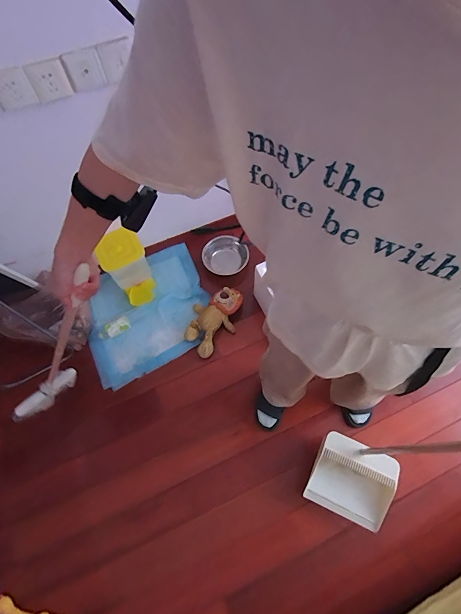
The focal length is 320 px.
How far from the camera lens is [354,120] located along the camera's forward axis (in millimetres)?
182

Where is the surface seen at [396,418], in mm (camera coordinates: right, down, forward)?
(659, 443, 1272)

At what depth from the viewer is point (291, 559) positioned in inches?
42.70

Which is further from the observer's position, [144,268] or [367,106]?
[144,268]

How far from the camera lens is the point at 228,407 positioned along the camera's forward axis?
1.272 m

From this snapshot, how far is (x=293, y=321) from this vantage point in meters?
0.495

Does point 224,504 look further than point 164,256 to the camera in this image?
No

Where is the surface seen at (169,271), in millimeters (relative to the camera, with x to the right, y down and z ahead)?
(-289, -168, 1513)

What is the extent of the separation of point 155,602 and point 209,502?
13.22 inches

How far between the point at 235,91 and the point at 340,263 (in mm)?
148

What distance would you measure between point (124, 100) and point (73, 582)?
4.669ft

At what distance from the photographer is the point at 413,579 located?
1.011 m

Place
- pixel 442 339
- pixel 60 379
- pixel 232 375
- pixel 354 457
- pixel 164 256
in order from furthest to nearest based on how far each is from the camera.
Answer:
pixel 164 256
pixel 232 375
pixel 60 379
pixel 354 457
pixel 442 339

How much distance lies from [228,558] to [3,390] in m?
1.094

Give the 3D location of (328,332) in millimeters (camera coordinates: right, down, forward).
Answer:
(136, 35, 443)

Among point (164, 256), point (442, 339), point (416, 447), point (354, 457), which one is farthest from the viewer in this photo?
point (164, 256)

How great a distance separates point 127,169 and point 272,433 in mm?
1115

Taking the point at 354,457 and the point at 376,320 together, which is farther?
the point at 354,457

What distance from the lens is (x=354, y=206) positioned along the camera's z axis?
22.2 centimetres

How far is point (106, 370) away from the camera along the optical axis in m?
1.324

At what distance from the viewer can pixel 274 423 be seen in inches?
47.49

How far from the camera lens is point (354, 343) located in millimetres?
435

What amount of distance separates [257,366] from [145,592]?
842 mm
